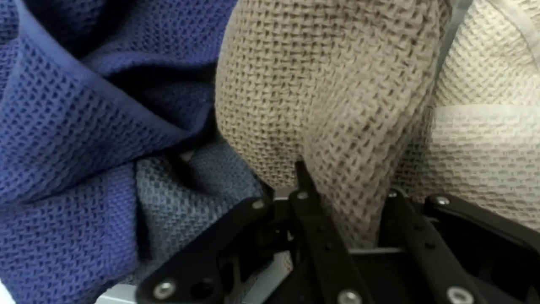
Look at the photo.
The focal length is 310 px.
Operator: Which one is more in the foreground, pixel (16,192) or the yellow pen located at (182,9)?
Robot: I don't see the yellow pen anywhere in the frame.
Operator: Where in the image can you see a brown towel?
Robot: (333,93)
